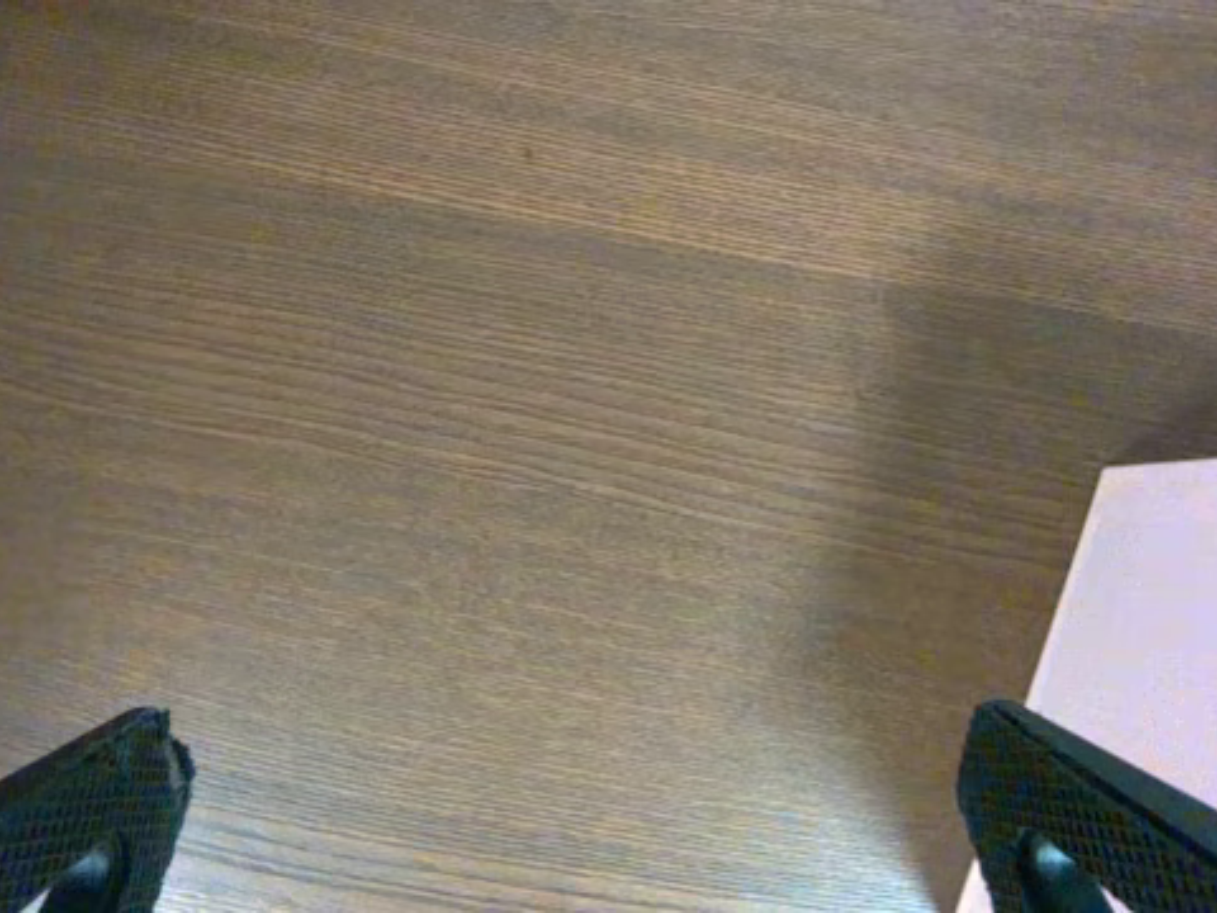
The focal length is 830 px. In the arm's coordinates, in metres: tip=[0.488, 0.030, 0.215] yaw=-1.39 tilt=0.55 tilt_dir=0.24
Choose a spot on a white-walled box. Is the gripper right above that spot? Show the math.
White-walled box: pixel (1210, 531)
Spot straight below the gripper: (596, 599)
Offset right in the picture: about 0.189 m
Offset up in the picture: about 0.026 m
Picture right, in the arm's axes = (cos(yaw), sin(yaw)) = (cos(-1.39), sin(-1.39)) = (0.180, -0.984)
Picture up, in the arm's axes = (-sin(yaw), cos(yaw)) = (0.984, 0.180)
Move = offset right * picture right + offset up * picture up = 0.189 * (0.180, -0.984) + 0.026 * (0.984, 0.180) = (0.060, -0.181) m
New position = tip + move = (0.488, 0.030) + (0.060, -0.181) = (0.548, -0.151) m
Distance to move = sqrt(0.060^2 + (-0.181)^2) = 0.191 m
Lined up (within 0.02 m)? 0.191 >= 0.02, so no
